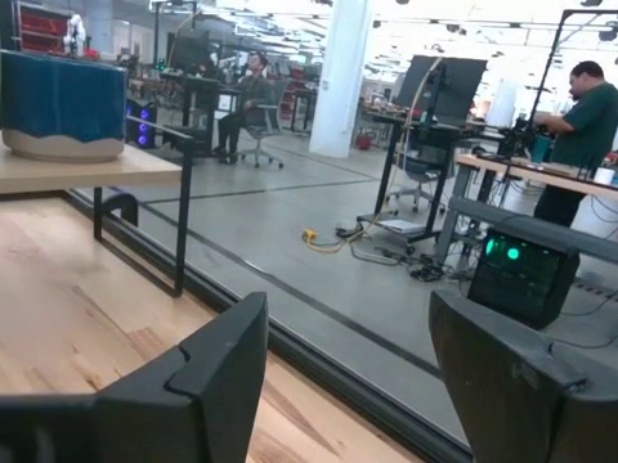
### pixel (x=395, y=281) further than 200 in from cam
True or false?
false

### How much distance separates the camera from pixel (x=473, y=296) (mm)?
around 2677 mm

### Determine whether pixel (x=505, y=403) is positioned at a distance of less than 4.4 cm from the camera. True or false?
false

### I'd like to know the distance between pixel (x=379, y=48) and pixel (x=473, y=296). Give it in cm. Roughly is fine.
around 354 cm

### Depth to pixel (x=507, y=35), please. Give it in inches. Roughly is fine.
around 173 in

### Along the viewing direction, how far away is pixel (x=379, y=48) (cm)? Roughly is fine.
around 504 cm

